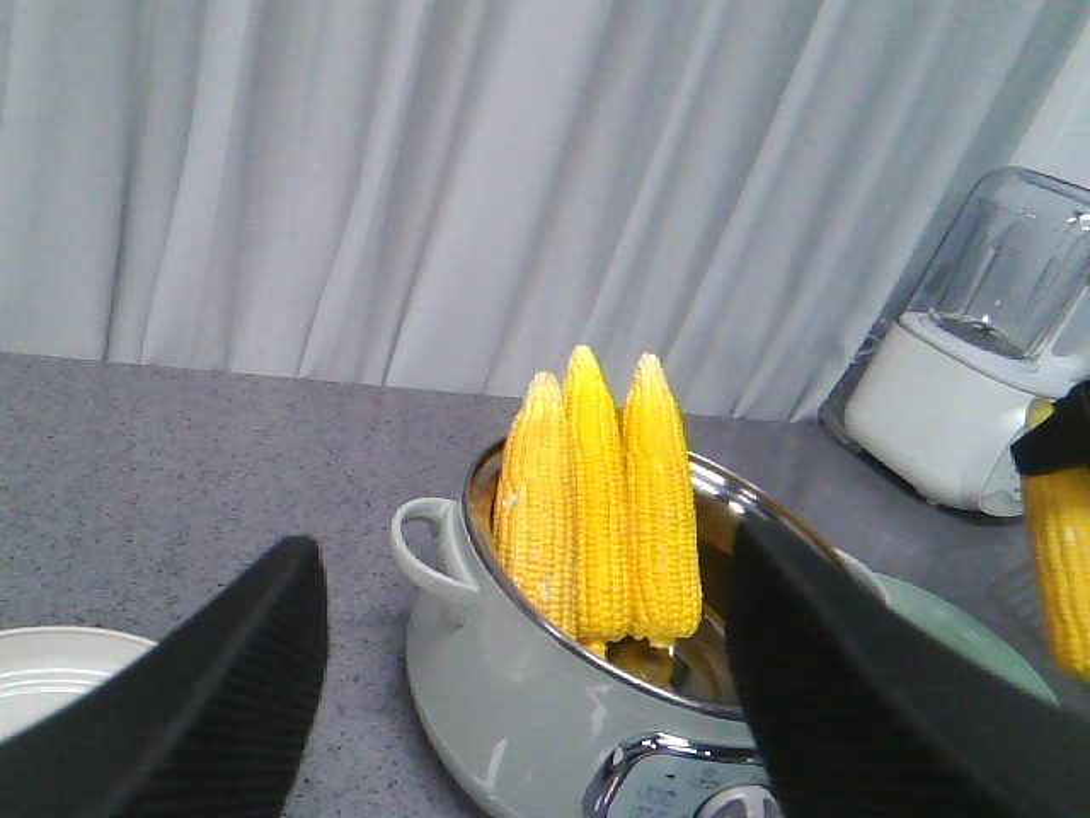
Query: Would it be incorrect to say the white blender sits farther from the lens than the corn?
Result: no
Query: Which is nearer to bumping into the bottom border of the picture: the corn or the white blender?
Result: the corn
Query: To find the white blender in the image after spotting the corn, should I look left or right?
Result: right
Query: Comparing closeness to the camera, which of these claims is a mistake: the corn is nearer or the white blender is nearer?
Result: the white blender is nearer
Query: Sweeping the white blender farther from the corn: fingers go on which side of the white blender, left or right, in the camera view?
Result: left
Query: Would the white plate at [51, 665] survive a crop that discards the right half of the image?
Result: yes
